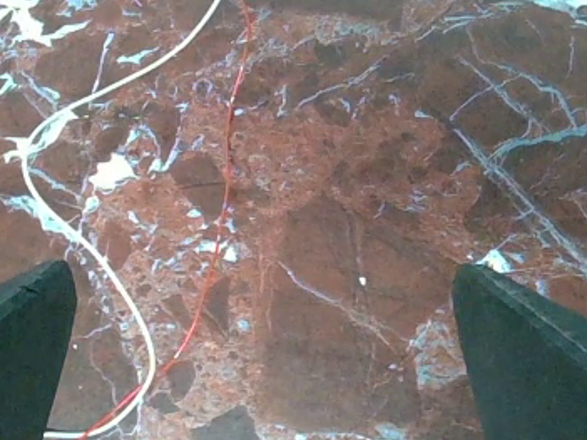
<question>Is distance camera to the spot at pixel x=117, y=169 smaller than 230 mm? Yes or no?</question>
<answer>no</answer>
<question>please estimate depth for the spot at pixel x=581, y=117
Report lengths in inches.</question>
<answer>10.2 in</answer>
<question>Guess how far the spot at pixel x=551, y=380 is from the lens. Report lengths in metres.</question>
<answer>0.099 m</answer>
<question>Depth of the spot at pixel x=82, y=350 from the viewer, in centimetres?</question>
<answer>29.0 cm</answer>
